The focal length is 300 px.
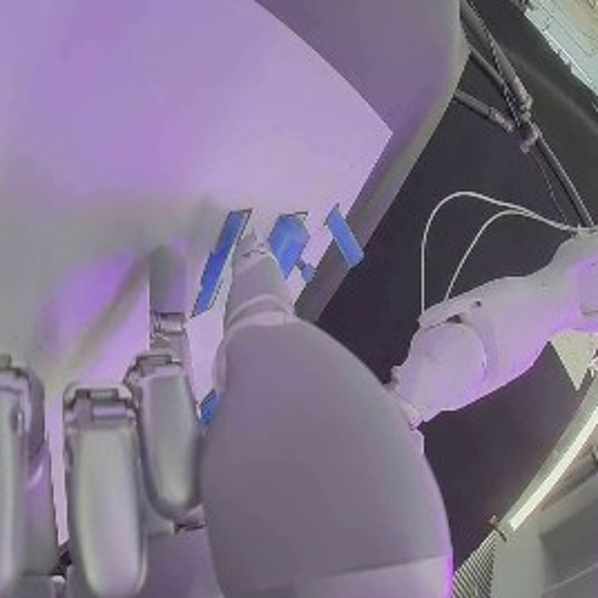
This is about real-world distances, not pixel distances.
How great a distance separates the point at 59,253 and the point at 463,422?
117.3 centimetres

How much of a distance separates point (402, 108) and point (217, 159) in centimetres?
27.1

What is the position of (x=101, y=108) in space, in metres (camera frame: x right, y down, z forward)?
(-0.048, -0.042, 0.061)

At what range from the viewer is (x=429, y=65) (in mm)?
305

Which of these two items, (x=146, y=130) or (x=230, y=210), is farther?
(x=230, y=210)

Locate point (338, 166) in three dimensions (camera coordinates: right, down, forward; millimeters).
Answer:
(33, -84, 234)

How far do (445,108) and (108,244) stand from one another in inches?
28.09

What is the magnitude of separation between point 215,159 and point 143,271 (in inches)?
1.84

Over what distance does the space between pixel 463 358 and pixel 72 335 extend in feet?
1.251

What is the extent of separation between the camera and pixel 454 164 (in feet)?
2.272

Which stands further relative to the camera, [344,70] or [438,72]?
[438,72]

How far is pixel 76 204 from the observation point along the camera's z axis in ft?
0.225

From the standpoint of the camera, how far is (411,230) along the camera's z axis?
30.18 inches

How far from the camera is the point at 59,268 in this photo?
0.239 feet

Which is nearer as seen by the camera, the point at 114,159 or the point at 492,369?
the point at 114,159

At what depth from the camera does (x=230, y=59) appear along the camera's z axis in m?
0.090

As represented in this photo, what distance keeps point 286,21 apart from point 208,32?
0.040 meters

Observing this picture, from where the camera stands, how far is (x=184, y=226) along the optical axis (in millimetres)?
118

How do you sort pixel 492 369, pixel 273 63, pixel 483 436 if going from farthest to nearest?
pixel 483 436 → pixel 492 369 → pixel 273 63

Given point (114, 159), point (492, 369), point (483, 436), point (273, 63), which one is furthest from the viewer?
point (483, 436)

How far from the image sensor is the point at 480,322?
35.5 cm

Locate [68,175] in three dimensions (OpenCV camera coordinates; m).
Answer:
(-0.059, -0.029, 0.062)

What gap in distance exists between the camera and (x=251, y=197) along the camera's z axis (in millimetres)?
150
